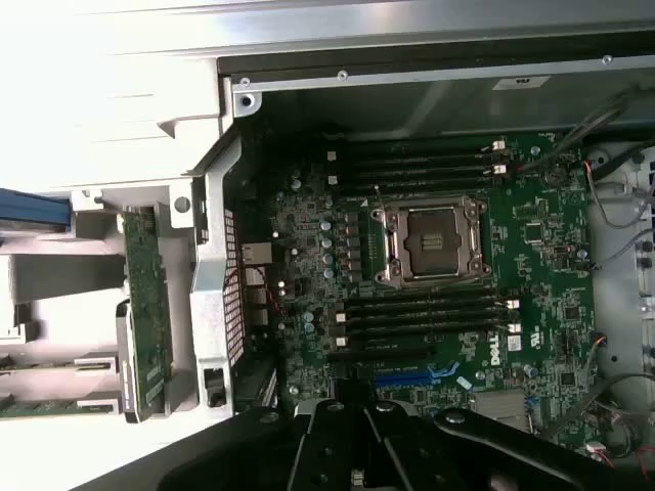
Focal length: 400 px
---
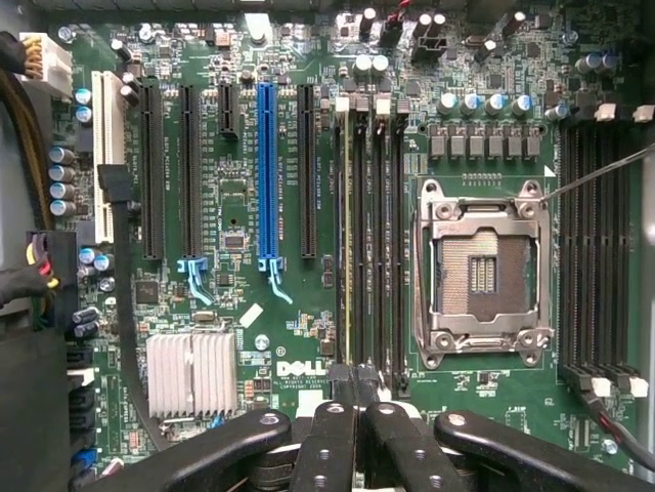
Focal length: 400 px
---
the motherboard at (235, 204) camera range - 217 mm.
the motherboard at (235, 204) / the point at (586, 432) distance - 235 mm.
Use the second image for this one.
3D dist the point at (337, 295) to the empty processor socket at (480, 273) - 78 mm.
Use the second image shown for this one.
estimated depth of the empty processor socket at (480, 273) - 219 mm.
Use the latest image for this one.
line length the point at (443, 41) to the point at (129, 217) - 189 mm.
